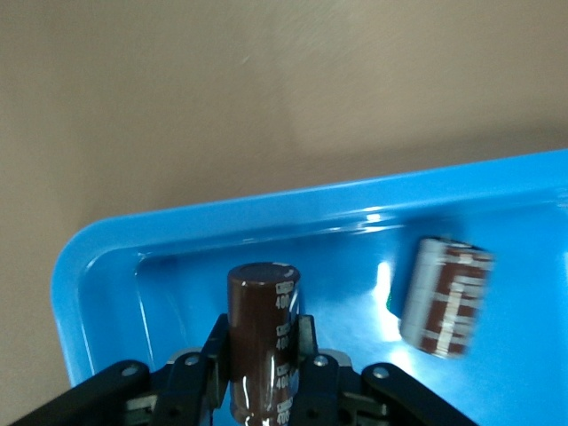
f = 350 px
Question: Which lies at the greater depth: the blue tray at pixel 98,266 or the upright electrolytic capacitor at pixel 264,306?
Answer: blue tray

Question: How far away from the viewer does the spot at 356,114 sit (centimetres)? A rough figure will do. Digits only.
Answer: 16

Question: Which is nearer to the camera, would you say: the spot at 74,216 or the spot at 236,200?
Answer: spot at 236,200

